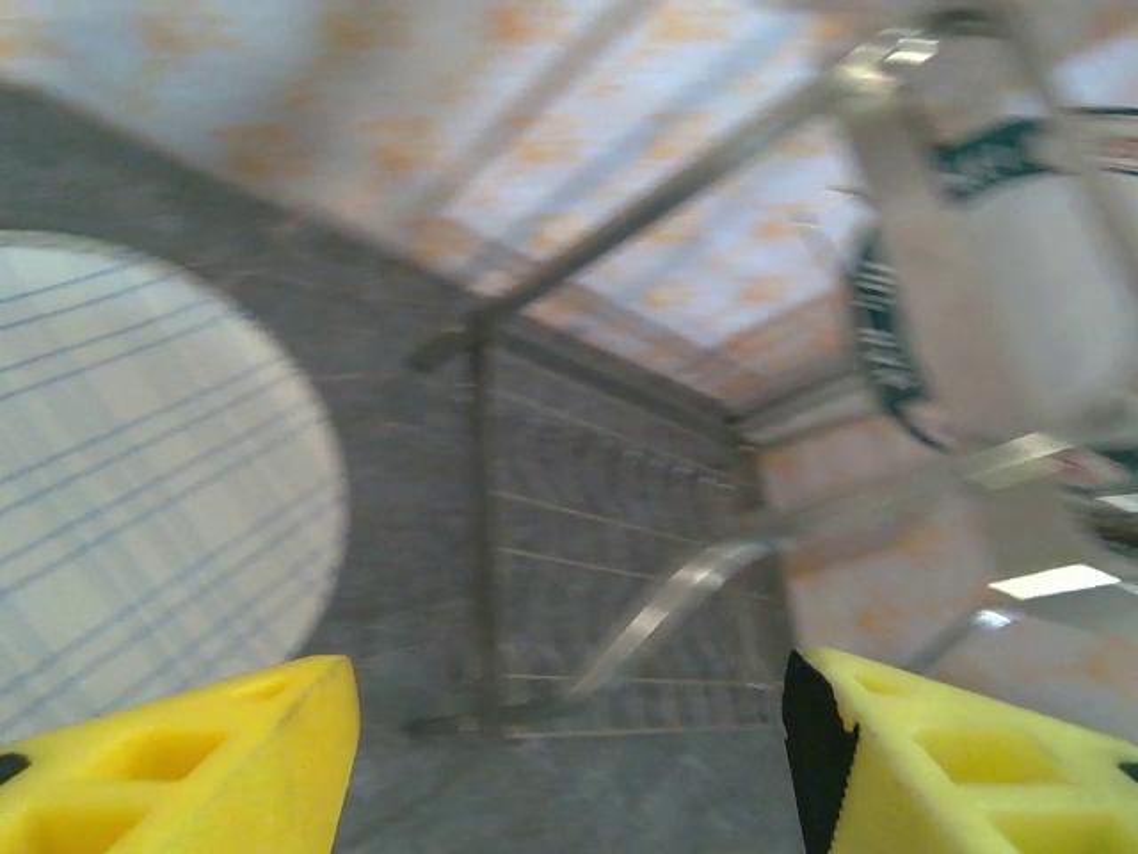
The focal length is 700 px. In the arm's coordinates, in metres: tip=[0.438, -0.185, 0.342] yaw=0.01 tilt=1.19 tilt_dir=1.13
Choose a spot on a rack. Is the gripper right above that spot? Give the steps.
Rack: at (866, 89)
Going straight down, the gripper lands at: (23, 794)
Gap right in the image ~ 0.170 m
Gap up in the image ~ 0.282 m
Image right, in the arm's axes = (cos(yaw), sin(yaw)) = (cos(0.01), sin(0.01)) = (1.000, 0.010)
Image up, in the arm's axes = (-sin(yaw), cos(yaw)) = (-0.010, 1.000)
Move = gap right * image right + gap up * image up = 0.170 * (1.000, 0.010) + 0.282 * (-0.010, 1.000) = (0.167, 0.284) m
Target = tip + move = (0.438, -0.185) + (0.167, 0.284) = (0.605, 0.099) m
Length of the move = sqrt(0.167**2 + 0.284**2) = 0.329 m
Lined up (within 0.02 m)? 0.329 >= 0.02, so no
